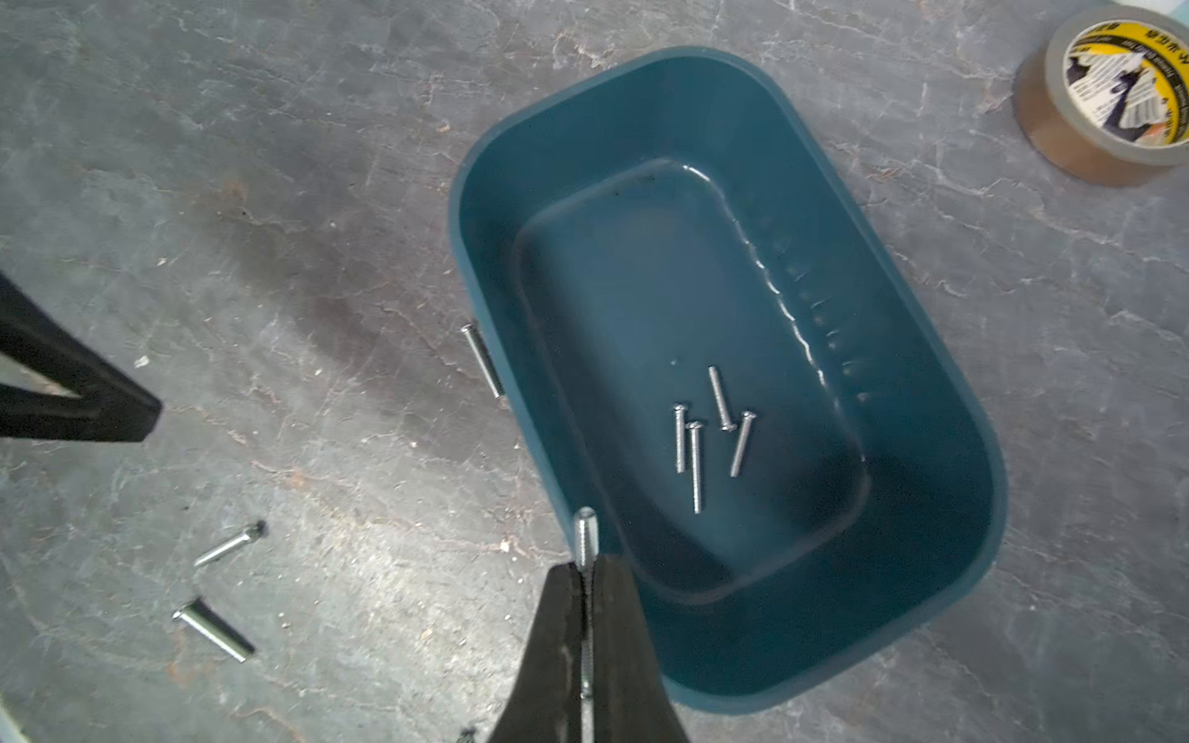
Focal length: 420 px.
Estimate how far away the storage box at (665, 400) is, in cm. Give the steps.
True size ≈ 16.7 cm
Opposite edges: (541, 473), (893, 266)
Apparent size = √((893 − 541)² + (473 − 266)²) = 408 px
Depth = focal length × true size / apparent size = 420 × 16.7 / 408 = 17.2 cm
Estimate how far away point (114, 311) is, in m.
0.253
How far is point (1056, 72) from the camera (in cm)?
24.5
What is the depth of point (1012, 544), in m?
0.215
